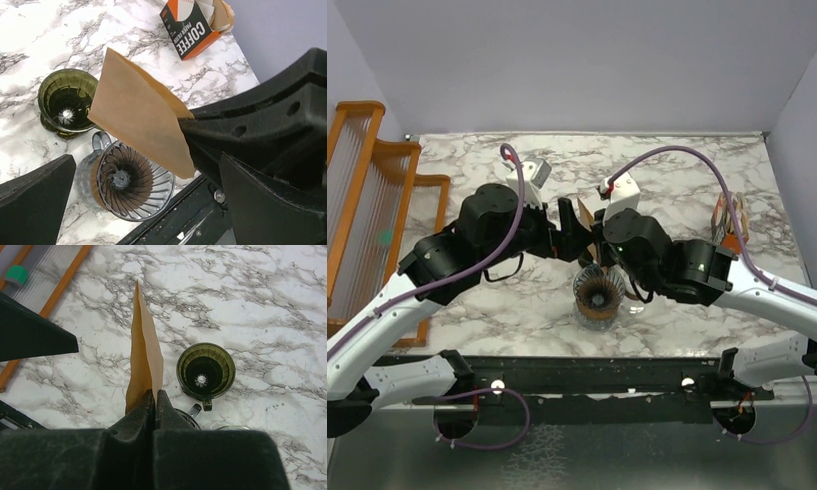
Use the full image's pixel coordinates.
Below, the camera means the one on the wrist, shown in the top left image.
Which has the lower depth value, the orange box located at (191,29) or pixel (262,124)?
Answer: Pixel (262,124), by the look of it.
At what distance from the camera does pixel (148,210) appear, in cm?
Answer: About 32.4 cm.
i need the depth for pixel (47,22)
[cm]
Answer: It's roughly 48.0 cm from the lens.
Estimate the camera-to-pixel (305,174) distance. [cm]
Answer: Approximately 13.4 cm.
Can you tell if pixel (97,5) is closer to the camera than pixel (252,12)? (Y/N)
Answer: Y
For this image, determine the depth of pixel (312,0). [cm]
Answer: It's 60.4 cm away.
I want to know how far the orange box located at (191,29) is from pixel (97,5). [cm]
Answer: The distance is about 21.5 cm.
